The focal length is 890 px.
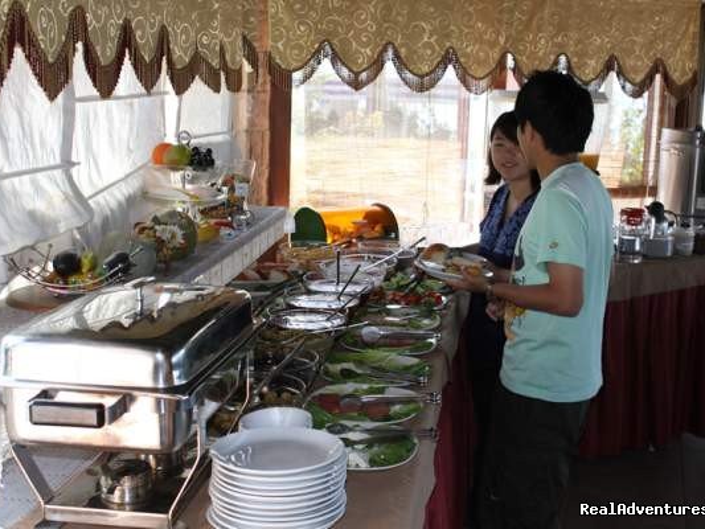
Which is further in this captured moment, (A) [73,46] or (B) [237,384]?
(A) [73,46]

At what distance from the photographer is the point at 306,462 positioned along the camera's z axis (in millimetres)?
1117

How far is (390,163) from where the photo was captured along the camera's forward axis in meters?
4.26

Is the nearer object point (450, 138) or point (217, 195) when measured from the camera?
point (217, 195)

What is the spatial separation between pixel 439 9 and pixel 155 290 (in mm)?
2837

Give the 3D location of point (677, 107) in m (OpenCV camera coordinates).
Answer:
(1.75, -0.84, 4.77)

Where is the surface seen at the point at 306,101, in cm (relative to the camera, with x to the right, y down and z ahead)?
(-22, -77, 419)

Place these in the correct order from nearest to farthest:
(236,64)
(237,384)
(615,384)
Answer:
(237,384), (615,384), (236,64)

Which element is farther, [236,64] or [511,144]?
[236,64]

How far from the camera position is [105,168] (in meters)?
2.75

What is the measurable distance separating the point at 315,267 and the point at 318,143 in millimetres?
1814

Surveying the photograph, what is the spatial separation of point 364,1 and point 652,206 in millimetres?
1435

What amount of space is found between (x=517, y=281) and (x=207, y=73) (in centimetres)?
164

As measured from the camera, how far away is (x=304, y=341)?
181 centimetres

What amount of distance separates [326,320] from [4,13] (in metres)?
0.84

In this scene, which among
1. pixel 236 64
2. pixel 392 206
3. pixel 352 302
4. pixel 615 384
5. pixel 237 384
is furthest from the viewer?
pixel 392 206

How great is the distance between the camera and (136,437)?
1029mm

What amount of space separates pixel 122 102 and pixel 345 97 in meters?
1.54

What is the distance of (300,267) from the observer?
8.14 feet

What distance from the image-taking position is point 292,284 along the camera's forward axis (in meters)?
2.25

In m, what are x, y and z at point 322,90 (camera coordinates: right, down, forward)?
(-0.14, -0.82, 4.19)

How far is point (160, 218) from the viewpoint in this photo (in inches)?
95.4

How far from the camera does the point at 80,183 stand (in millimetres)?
2571
